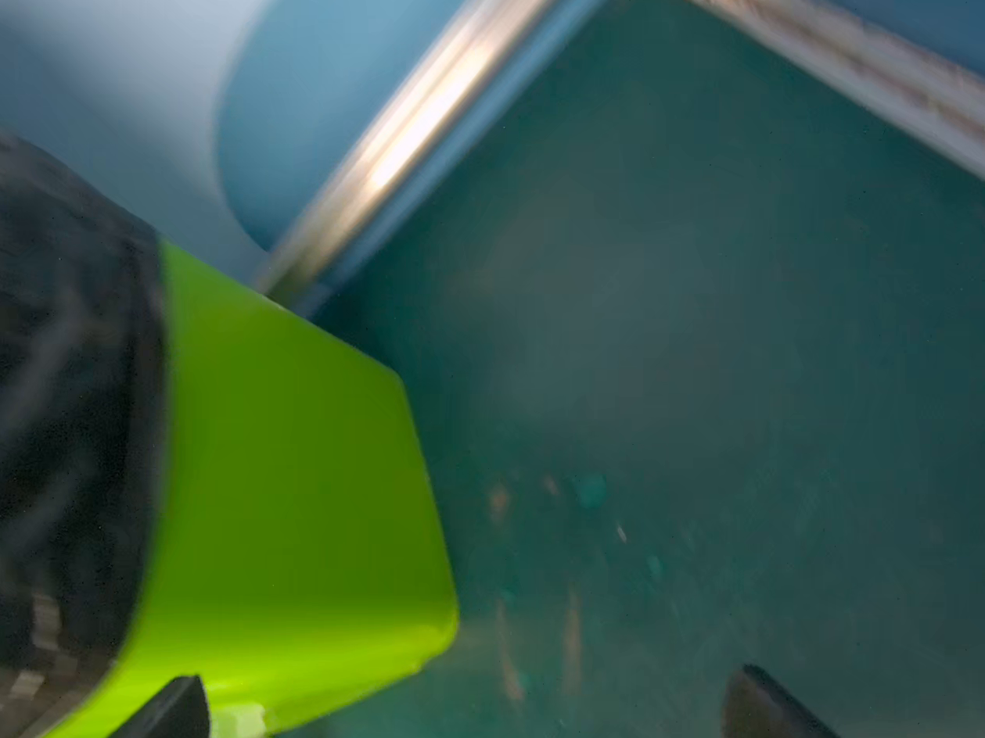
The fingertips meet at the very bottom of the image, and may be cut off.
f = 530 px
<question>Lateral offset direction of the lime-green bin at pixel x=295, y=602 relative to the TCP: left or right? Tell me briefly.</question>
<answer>For the lime-green bin, it's left.</answer>
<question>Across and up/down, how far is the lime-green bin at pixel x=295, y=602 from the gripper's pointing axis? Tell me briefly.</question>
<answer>Move the gripper 6.9 cm left and 11.0 cm down.</answer>
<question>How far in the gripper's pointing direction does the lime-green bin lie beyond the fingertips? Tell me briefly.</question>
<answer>12.7 cm.</answer>
